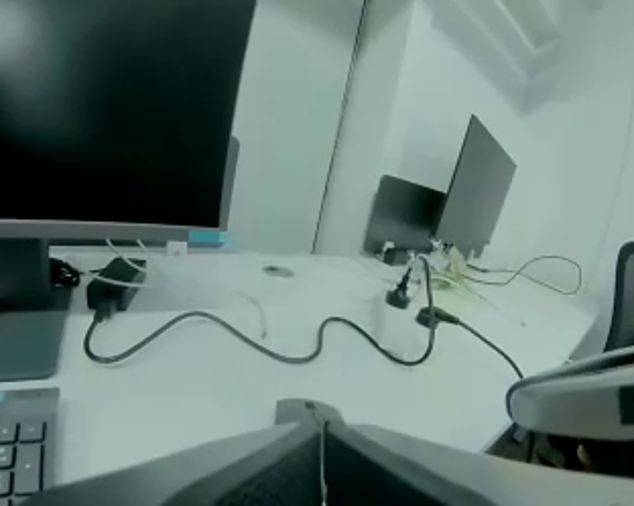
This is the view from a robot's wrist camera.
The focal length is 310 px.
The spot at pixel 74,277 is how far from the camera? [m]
Looks like 0.370 metres.
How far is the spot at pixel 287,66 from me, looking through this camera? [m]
0.862 metres.
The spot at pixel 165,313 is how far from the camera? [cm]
Roughly 37.2 centimetres.
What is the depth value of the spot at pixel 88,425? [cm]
Maybe 18.1 centimetres.
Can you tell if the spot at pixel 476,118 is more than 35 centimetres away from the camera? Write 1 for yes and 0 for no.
1
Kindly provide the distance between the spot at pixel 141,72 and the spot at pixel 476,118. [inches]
31.5 inches
